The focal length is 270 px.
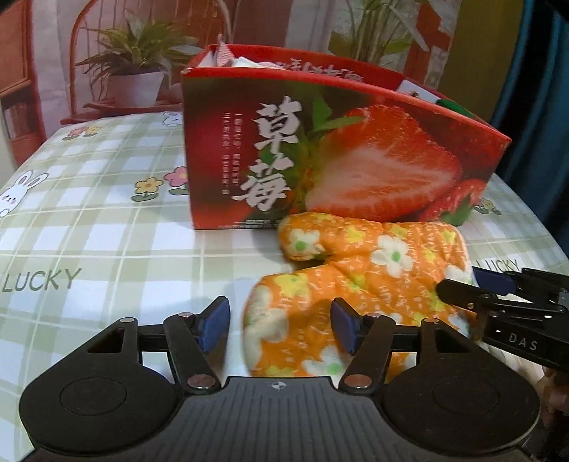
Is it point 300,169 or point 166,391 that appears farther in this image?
point 300,169

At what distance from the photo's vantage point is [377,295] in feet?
0.62

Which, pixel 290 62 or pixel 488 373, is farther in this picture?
pixel 290 62

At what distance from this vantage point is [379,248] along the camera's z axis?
21.1 centimetres

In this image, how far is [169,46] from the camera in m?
0.43

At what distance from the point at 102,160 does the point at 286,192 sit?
28.6 cm

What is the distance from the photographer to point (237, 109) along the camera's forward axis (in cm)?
15.9

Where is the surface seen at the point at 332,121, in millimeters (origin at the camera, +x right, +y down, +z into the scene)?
(39, -85, 174)

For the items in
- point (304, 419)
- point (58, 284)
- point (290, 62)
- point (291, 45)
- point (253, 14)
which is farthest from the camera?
point (291, 45)

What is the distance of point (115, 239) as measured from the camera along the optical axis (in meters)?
0.23

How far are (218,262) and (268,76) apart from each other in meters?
0.15

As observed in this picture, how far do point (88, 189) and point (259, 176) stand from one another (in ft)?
0.76

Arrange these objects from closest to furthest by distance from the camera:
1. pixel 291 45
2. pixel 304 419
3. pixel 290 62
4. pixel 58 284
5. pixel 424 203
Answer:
pixel 304 419 → pixel 58 284 → pixel 424 203 → pixel 290 62 → pixel 291 45

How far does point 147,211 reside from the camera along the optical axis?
0.26m

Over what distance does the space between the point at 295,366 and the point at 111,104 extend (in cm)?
69.6

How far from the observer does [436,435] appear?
3.6cm

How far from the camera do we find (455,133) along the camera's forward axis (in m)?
0.19

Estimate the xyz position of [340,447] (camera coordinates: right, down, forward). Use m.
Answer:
(0.012, 0.040, 0.039)

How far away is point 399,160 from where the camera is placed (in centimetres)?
20.6

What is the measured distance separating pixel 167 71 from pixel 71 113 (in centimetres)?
30.6

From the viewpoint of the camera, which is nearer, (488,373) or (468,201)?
(488,373)

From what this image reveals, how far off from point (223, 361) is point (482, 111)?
930 millimetres

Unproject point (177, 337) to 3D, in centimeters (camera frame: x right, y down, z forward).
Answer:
(-3.4, 3.3, 8.2)
